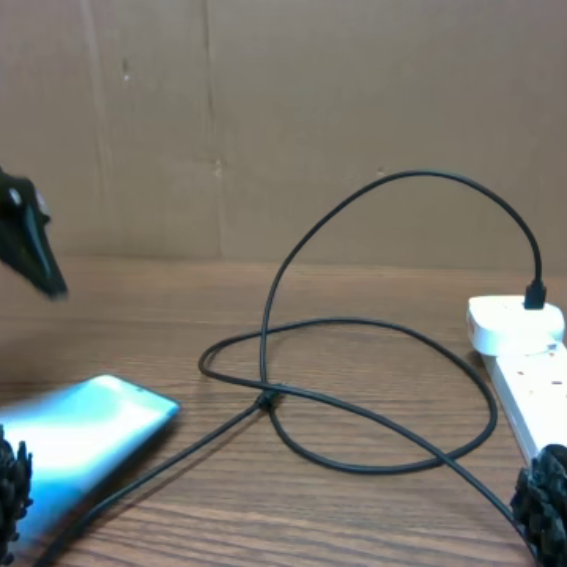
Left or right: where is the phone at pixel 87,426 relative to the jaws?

left

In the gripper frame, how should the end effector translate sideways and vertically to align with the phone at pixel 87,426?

0.134 metres to the left; 0.157 metres down

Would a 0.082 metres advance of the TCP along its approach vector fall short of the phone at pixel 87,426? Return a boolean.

true

